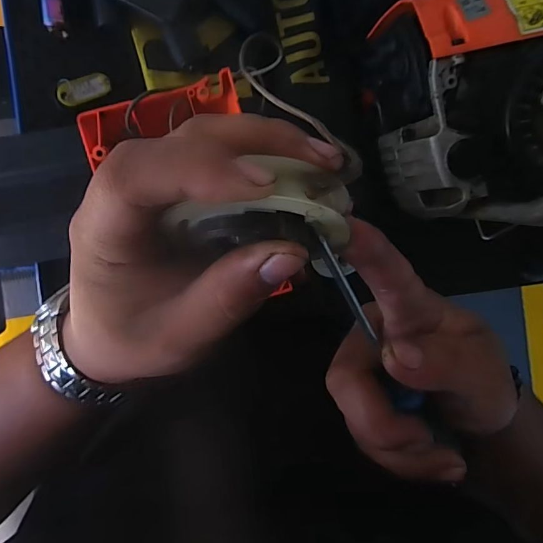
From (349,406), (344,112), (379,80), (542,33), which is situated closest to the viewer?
(349,406)

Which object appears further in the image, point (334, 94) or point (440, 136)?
point (334, 94)

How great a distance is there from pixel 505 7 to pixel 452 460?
0.982 ft

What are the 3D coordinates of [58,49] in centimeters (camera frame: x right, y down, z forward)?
(-19.3, -20.2, 35.1)

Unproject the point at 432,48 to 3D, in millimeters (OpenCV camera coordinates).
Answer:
(115, -161, 283)

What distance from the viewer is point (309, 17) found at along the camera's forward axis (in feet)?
1.27

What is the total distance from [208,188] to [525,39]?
0.957 ft

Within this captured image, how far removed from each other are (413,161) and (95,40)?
0.993ft

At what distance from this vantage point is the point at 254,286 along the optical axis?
0.460 ft

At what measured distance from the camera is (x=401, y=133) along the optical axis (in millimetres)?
331

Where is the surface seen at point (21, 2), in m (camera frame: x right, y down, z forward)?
(-0.216, -0.235, 0.331)

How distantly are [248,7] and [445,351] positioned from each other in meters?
0.36

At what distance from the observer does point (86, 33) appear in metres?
0.35

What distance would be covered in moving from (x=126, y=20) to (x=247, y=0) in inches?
4.61

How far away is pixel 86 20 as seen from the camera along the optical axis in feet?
1.14

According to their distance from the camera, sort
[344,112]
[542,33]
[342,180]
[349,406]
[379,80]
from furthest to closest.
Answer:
1. [344,112]
2. [379,80]
3. [542,33]
4. [349,406]
5. [342,180]

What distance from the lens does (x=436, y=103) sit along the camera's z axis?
0.29 metres

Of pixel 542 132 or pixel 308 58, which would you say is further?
pixel 308 58

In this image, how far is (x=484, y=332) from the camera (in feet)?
0.68

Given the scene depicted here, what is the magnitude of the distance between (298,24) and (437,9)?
0.15 metres

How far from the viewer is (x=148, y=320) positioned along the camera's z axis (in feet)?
0.50

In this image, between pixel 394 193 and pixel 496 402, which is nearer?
pixel 496 402

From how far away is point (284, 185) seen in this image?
0.13 meters
